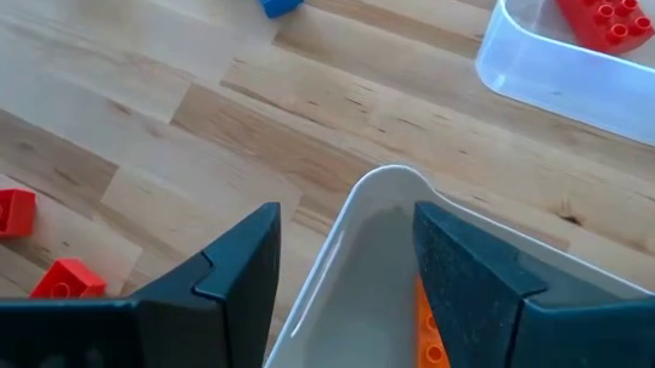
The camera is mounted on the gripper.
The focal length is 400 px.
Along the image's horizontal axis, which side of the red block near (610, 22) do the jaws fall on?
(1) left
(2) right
(1) left
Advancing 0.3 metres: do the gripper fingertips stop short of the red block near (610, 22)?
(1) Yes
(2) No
(2) No
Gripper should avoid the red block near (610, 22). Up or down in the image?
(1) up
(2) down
(2) down
